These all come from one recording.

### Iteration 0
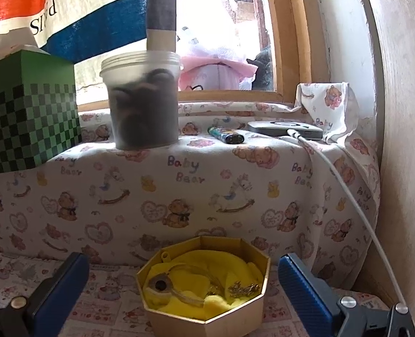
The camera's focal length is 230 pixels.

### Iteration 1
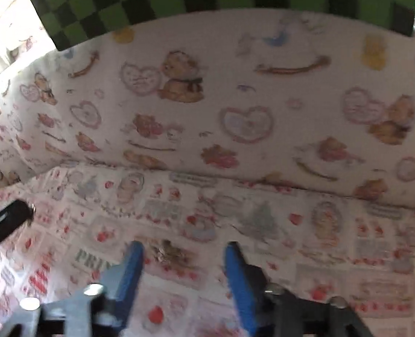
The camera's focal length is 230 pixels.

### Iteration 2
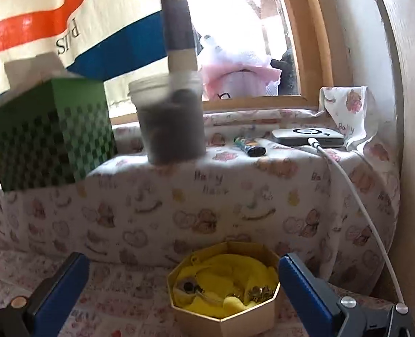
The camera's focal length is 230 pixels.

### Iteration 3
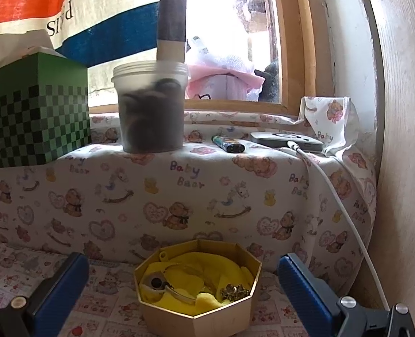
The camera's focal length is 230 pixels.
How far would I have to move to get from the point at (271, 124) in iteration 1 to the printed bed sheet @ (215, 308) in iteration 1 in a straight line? It comes to 0.122 m.
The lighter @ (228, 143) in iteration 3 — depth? Estimated at 0.253 m.
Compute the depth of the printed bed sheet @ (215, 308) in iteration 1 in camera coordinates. 0.123 m or so.
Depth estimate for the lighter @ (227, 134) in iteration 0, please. It's 0.238 m away.
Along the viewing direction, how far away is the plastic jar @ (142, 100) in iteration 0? The depth is 0.216 m.
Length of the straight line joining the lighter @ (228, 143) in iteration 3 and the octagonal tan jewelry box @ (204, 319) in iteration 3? I get 0.182 m.
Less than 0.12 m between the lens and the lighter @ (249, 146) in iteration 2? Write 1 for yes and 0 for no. 0
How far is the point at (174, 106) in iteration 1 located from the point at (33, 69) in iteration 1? ~0.132 m
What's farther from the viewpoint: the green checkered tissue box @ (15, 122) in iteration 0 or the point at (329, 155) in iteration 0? It would be the point at (329, 155) in iteration 0.
